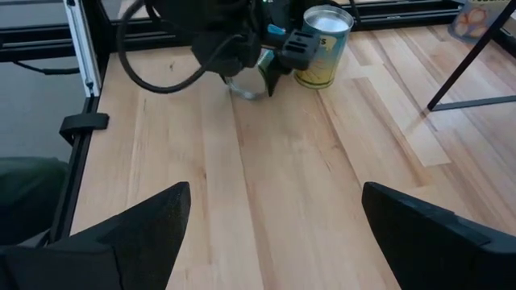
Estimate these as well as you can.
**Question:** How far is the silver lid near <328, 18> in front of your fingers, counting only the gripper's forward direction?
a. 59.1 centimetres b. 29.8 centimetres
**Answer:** b

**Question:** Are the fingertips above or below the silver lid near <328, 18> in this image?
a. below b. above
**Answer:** a

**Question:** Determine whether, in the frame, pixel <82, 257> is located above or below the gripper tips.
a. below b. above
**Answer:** a

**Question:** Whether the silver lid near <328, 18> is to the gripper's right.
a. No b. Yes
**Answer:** b

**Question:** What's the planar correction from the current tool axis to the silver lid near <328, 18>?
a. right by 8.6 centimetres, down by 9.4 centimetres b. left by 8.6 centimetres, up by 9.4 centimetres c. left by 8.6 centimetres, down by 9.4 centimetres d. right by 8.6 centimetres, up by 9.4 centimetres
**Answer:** d

